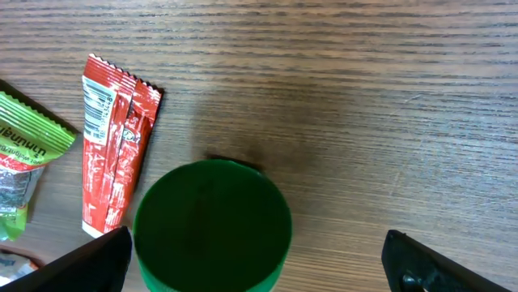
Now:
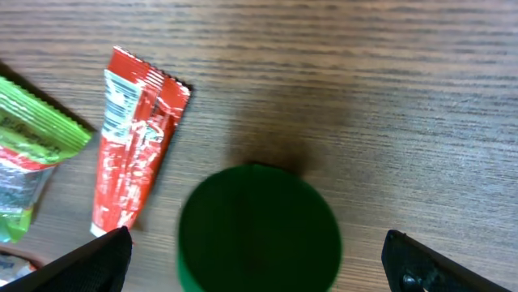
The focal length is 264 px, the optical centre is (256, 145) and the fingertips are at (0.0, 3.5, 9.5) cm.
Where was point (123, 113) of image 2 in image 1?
[101, 116]
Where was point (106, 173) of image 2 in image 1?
[91, 173]
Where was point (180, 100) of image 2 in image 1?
[153, 103]
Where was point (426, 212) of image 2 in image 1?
[394, 205]
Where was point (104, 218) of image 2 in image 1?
[93, 216]
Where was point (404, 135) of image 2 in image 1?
[364, 132]
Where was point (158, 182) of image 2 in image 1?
[141, 181]
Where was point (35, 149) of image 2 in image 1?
[21, 151]
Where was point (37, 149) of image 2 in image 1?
[23, 151]
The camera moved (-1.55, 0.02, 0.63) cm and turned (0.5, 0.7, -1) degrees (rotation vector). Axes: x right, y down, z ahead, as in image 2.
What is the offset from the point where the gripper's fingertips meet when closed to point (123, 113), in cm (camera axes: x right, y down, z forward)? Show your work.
Match in image 1: (101, 116)
Lens distortion: small
Corrected for the turn = (101, 116) rotated by (-0.5, -0.7, 1) degrees = (97, 115)
Shift in x = 97 - 123 = -26 px
Pixels from centre = 97 - 256 = -159 px
Depth = (focal length * move right - pixels from centre * move ahead) / shift = (264 * (-1.55) - (-159) * 0.63) / (-26) = (-409.2 - (-100.17)) / (-26) = -309.03 / (-26) = 11.9 cm
Right of the camera = (x - centre x) * depth / focal length = (123 - 256) * 11.9 / 264 = -6.0 cm
Down from the camera = (y - centre y) * depth / focal length = (113 - 145) * 11.9 / 264 = -1.4 cm
From the fingertips = (right, down, depth) - fingertips = (-6.0, -1.4, 11.9) - (0.0, 3.5, 9.5) = (-6.0, -4.9, 2.4) cm
Between the fingers? no
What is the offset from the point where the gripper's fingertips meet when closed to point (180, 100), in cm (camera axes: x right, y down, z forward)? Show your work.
Match in image 1: (153, 103)
Lens distortion: small
Corrected for the turn = (153, 103) rotated by (-0.5, -0.7, 1) degrees = (150, 103)
Shift in x = 150 - 180 = -30 px
Pixels from centre = 150 - 256 = -106 px
Depth = (focal length * move right - pixels from centre * move ahead) / shift = (264 * (-1.55) - (-106) * 0.63) / (-30) = (-409.2 - (-66.78)) / (-30) = -342.42 / (-30) = 11.4 cm
Right of the camera = (x - centre x) * depth / focal length = (180 - 256) * 11.4 / 264 = -3.3 cm
Down from the camera = (y - centre y) * depth / focal length = (100 - 145) * 11.4 / 264 = -1.9 cm
From the fingertips = (right, down, depth) - fingertips = (-3.3, -1.9, 11.4) - (0.0, 3.5, 9.5) = (-3.3, -5.4, 1.9) cm
Between the fingers? no
